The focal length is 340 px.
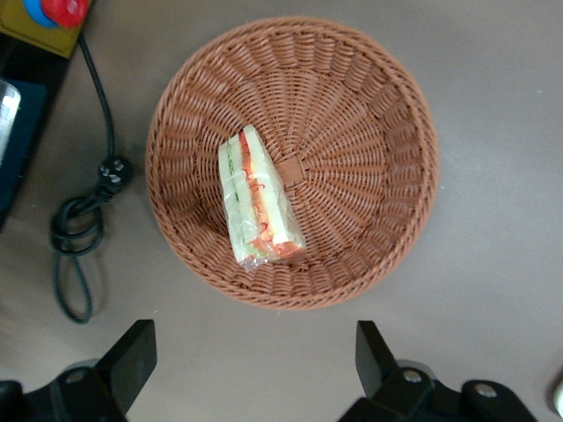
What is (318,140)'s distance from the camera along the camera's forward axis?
0.368 meters

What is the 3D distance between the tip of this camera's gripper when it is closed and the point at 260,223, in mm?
136

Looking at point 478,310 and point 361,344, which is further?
point 478,310

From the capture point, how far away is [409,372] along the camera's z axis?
0.104 metres

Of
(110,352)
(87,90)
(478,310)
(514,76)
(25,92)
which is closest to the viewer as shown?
(110,352)

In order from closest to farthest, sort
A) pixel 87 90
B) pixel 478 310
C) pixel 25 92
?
pixel 25 92, pixel 87 90, pixel 478 310

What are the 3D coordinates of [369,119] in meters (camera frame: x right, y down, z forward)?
(0.091, -0.103, 0.365)

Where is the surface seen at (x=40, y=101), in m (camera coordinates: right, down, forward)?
(-0.257, -0.121, 0.358)

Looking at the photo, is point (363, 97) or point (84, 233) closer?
point (363, 97)

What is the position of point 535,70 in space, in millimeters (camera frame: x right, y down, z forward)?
(270, -155, 364)

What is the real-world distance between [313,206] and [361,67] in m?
0.150

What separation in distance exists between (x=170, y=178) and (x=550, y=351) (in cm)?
50.3

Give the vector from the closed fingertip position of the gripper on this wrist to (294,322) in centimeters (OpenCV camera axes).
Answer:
(2.5, 8.3, 27.1)

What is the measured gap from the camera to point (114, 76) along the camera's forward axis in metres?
0.386

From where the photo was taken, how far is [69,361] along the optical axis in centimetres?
46.2

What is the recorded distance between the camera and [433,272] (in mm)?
412

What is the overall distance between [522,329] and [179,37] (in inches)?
21.03

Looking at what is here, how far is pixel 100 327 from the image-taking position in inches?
17.70

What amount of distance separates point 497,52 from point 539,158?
0.127 m

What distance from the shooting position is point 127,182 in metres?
0.395

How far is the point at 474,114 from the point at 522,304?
239 millimetres

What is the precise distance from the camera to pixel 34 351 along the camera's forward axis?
1.514 ft

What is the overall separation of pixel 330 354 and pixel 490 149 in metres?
0.314

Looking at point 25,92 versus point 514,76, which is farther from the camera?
point 514,76

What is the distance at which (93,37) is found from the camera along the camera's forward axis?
1.244 feet

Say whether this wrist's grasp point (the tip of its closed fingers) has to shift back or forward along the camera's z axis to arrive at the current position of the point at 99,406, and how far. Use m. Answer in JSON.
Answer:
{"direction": "back", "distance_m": 0.079}

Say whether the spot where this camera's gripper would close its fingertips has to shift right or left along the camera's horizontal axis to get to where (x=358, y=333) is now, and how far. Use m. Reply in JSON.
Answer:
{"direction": "right", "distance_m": 0.043}
